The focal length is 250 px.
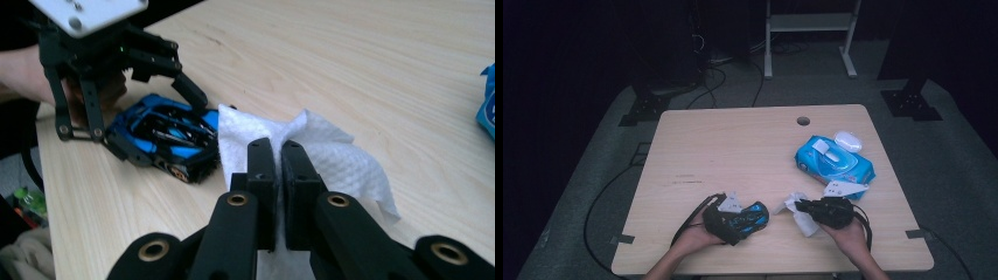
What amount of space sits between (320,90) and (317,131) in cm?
14.8

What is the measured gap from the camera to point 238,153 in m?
0.122

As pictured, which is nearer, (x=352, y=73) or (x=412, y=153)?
(x=412, y=153)

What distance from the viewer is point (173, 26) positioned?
464 millimetres

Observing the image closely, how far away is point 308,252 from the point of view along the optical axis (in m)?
0.081

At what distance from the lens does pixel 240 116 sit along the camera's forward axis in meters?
0.128

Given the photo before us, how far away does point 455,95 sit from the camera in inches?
8.52

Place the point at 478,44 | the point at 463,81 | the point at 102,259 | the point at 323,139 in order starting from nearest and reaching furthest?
the point at 323,139 < the point at 102,259 < the point at 463,81 < the point at 478,44

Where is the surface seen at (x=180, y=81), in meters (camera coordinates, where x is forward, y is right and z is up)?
(0.250, -0.066, 0.057)

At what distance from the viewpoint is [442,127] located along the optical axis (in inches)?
7.75

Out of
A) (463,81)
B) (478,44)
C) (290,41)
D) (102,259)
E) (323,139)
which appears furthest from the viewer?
(290,41)

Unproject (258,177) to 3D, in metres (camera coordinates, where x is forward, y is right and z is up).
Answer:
(0.075, 0.003, -0.011)

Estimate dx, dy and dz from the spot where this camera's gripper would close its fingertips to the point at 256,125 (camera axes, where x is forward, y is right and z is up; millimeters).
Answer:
(7, -5, 13)

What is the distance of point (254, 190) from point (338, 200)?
2.3cm

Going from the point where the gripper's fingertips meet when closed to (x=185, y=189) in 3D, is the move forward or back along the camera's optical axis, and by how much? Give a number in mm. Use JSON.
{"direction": "forward", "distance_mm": 94}

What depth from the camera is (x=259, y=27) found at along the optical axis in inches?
15.22

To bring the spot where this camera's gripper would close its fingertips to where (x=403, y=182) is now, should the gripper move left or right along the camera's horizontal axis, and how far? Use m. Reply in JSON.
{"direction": "right", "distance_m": 0.098}

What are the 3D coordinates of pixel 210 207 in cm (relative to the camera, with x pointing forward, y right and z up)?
(19.0, -2.7, -5.0)

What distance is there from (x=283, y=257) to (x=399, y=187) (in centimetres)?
12.8

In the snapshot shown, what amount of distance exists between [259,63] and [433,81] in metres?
0.182

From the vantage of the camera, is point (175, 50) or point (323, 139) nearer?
point (323, 139)

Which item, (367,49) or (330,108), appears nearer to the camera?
(330,108)

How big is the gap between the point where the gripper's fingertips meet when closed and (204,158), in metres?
0.102

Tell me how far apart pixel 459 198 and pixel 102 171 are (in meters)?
0.282

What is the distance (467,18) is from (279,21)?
0.229 m

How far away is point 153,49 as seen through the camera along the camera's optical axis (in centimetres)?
24.5

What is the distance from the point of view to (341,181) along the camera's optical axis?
113 millimetres
